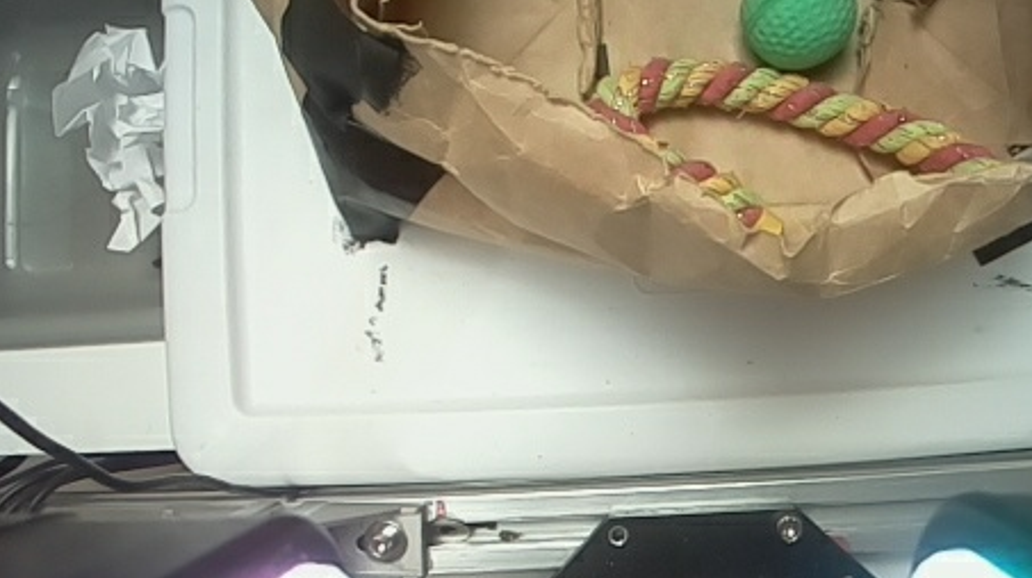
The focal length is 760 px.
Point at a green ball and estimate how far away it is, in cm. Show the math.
Location: (798, 14)
Endpoints: (741, 11), (855, 11)
Apparent size = 855 − 741 = 114 px
True size ≈ 3.9 cm
Distance from the camera = focal length × true size ÷ apparent size = 760 × 3.9 ÷ 114 = 26.0 cm
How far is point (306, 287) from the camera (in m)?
0.284
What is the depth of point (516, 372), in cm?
27.9
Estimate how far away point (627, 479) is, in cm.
27.7
